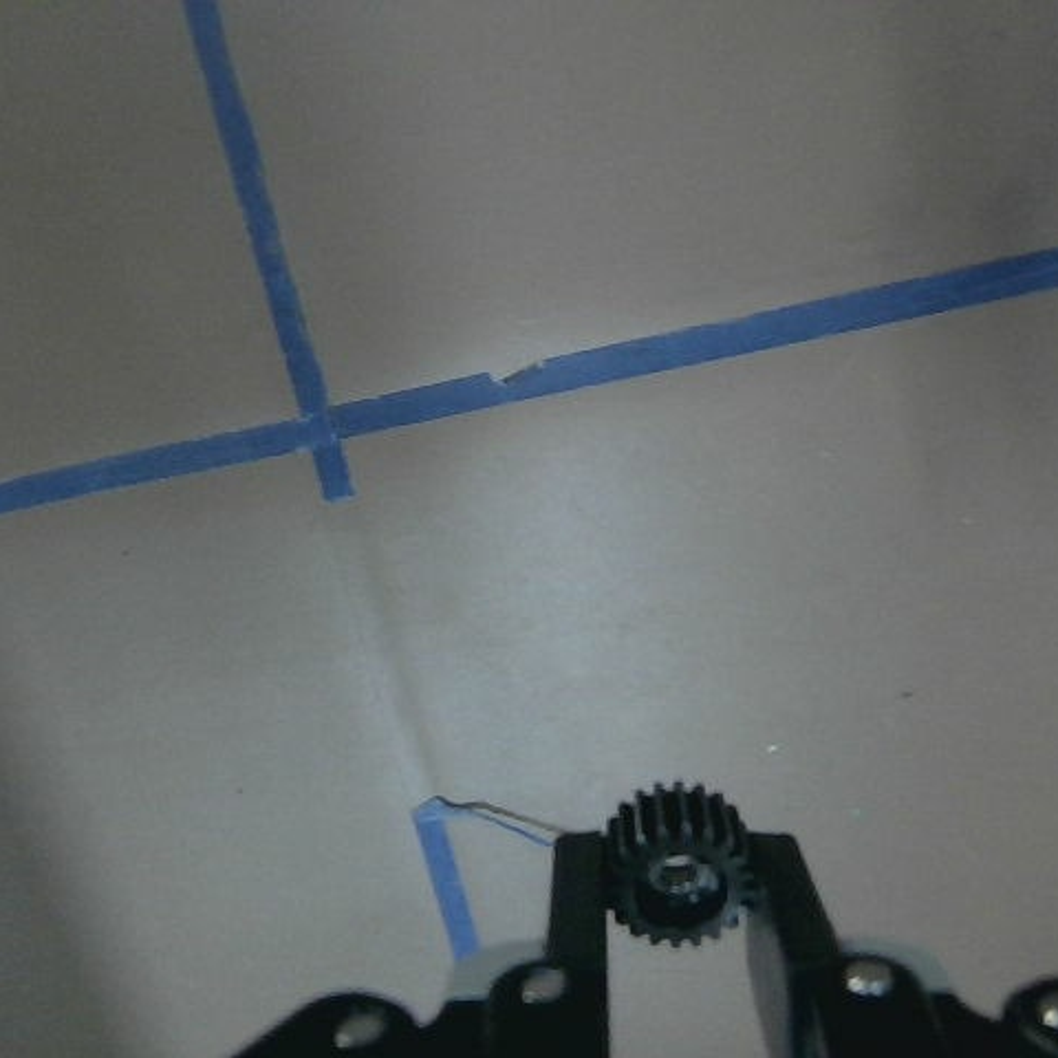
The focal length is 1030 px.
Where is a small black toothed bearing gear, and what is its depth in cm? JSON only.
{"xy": [675, 843], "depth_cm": 14.0}
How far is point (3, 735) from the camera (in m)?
0.351
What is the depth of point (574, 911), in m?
0.129
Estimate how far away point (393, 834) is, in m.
0.335
